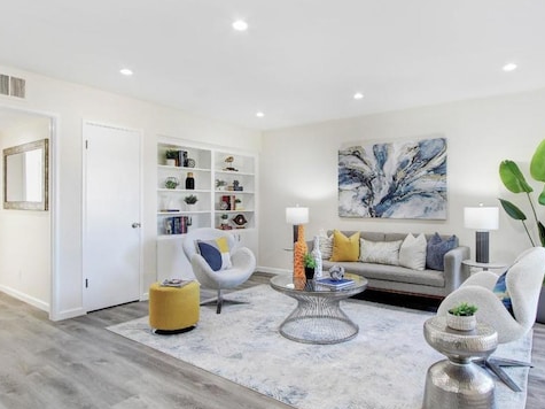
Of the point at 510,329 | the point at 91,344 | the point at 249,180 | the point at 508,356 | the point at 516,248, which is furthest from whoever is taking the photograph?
the point at 249,180

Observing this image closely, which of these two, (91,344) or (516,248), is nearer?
(91,344)

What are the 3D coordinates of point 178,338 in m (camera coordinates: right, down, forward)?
(-0.86, 1.23, 3.54)

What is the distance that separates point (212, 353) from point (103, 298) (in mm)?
2144

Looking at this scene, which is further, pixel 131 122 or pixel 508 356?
pixel 131 122

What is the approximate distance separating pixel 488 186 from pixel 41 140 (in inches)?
216

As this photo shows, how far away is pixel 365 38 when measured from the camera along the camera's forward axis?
2.99m

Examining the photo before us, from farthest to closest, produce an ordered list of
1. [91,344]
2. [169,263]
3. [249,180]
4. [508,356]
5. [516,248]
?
[249,180]
[169,263]
[516,248]
[91,344]
[508,356]

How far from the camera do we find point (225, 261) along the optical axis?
4.83 m

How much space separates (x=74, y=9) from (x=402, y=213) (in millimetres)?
4288

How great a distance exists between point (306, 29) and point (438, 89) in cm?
215

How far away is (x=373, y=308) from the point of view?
434 centimetres

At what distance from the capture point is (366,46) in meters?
3.15

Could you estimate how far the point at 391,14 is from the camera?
2597mm

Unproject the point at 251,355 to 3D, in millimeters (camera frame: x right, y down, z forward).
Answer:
(-161, 1236, 3093)

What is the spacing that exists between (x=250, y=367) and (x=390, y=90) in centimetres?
337

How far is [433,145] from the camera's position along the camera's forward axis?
485cm

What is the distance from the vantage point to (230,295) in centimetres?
506

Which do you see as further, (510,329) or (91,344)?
(91,344)

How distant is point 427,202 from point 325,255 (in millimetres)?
1578

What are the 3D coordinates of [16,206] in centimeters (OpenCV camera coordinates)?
(-339, 2, 526)

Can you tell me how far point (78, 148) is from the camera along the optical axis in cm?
443

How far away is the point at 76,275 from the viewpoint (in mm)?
4434
